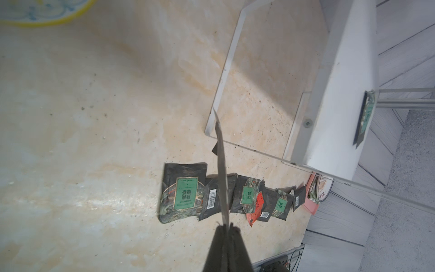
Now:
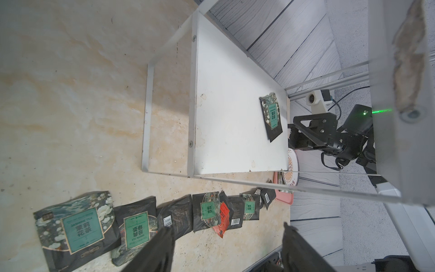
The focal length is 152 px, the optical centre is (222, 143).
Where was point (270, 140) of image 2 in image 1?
[356, 145]
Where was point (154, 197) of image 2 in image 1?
[206, 165]
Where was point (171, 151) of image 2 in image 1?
[234, 122]
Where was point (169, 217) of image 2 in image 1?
[215, 190]
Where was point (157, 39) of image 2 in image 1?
out of view
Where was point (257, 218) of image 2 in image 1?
[284, 218]
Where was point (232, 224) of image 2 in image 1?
[261, 216]
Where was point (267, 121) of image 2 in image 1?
[361, 122]
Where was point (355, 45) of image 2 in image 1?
out of view
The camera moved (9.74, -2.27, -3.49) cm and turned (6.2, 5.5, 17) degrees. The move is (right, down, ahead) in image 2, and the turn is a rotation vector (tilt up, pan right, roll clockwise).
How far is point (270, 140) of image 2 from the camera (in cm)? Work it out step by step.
Same point in image 1: (356, 145)
Lens distortion: small
Corrected for the turn = (356, 145) rotated by (-6.2, -5.5, -17) degrees = (329, 126)
Parallax in x = 329 − 270 = 59 px
Pixels from centre = 329 − 222 = 107 px
Depth = (focal length × move right − pixels from centre × move ahead) / parallax = (152 × 9.74 − 107 × (-3.49)) / 59 = (1480.48 − (-373.43)) / 59 = 1853.91 / 59 = 31.4 cm
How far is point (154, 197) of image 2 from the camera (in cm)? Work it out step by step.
Same point in image 1: (206, 165)
Lens distortion: small
Corrected for the turn = (206, 165) rotated by (-6.2, -5.5, -17) degrees = (201, 188)
Parallax in x = 201 − 154 = 47 px
Pixels from centre = 201 − 222 = -21 px
Depth = (focal length × move right − pixels from centre × move ahead) / parallax = (152 × 9.74 − (-21) × (-3.49)) / 47 = (1480.48 − 73.29) / 47 = 1407.19 / 47 = 29.9 cm
